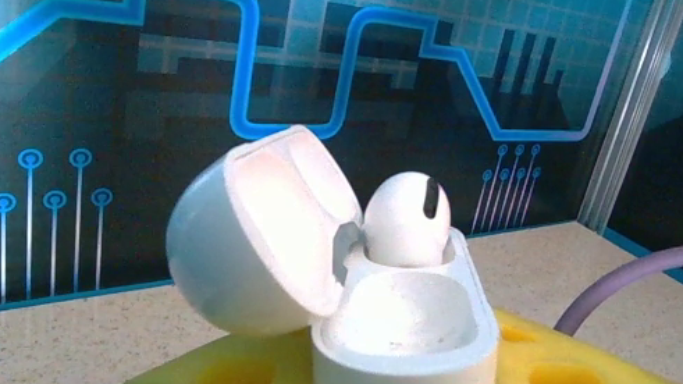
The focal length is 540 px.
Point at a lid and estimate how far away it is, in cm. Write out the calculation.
Location: (259, 224)
Endpoints: (228, 153), (302, 326)
Size in the image = √((302 - 228)² + (326 - 153)²) = 188 px
True size ≈ 2.0 cm
Distance = focal length × true size / size in the image = 540 × 2.0 / 188 = 5.7 cm
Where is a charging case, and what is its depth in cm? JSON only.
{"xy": [267, 259], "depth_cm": 5.3}
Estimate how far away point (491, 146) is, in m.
0.775
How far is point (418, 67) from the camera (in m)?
0.649
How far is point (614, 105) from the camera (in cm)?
90.7
